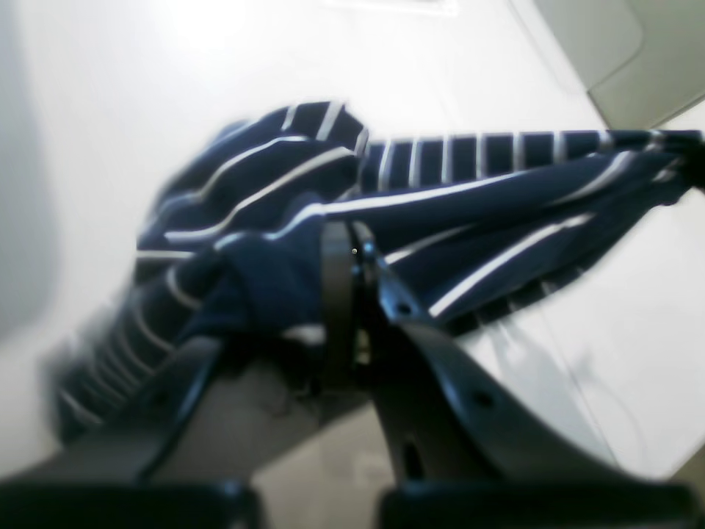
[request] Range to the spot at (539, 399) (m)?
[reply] The range from the camera to the spot at (539, 399) is 0.387 meters.
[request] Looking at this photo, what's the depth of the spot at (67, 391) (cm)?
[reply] The camera sees the spot at (67, 391) at a depth of 24.6 centimeters.
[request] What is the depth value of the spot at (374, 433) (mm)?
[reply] From the viewpoint of this photo, the spot at (374, 433) is 327 millimeters away.
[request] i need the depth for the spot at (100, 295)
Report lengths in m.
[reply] The distance from the camera to the spot at (100, 295) is 0.270 meters.
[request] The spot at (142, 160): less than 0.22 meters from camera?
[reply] No.
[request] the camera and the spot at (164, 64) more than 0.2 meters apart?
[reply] Yes.
